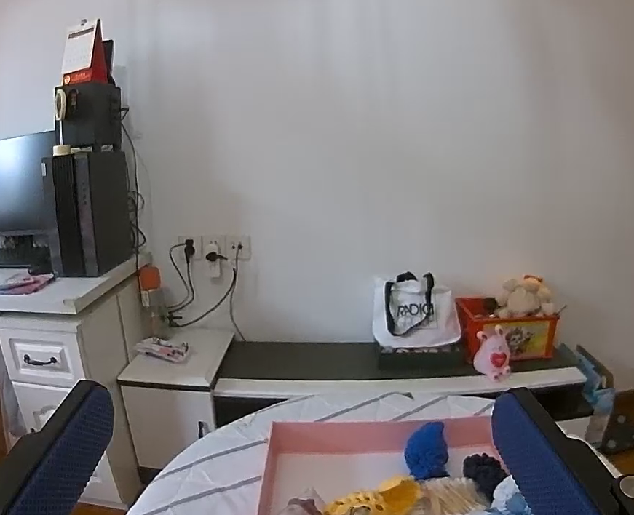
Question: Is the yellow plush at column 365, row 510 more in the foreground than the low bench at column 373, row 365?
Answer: yes

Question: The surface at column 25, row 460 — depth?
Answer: Looks like 0.07 m.

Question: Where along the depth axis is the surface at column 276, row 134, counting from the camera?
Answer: Close to 1.58 m.

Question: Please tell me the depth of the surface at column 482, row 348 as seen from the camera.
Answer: 1.45 m.

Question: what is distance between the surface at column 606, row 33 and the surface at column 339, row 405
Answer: About 1.81 m, straight-line.

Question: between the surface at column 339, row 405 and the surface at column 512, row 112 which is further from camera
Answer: The surface at column 512, row 112 is farther.

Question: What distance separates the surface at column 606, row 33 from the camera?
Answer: Around 1.44 m.

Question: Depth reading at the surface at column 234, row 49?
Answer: Depth: 1.52 m.

